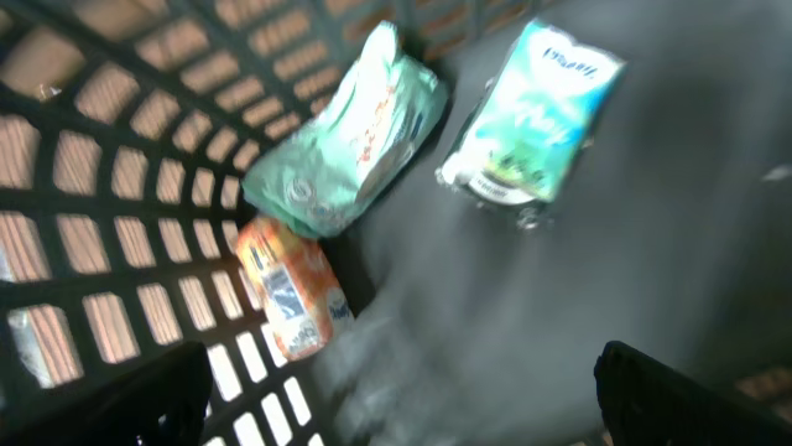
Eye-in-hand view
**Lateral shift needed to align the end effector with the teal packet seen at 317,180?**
From here, 4.1 cm left.

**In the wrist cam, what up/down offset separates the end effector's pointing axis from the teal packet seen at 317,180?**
Go 0.2 cm up.

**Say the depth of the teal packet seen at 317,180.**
The teal packet seen at 317,180 sits about 20.5 cm away.

